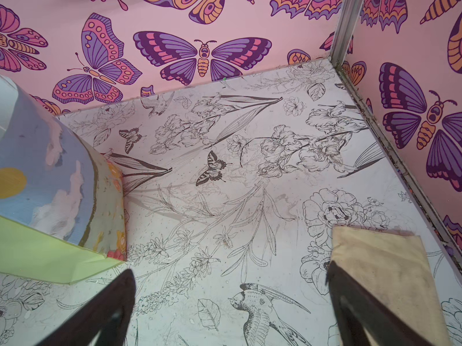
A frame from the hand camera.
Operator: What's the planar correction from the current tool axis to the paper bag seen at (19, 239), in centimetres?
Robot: Left: 25.2 cm; down: 8.4 cm
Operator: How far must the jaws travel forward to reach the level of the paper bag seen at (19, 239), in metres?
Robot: Around 0.107 m
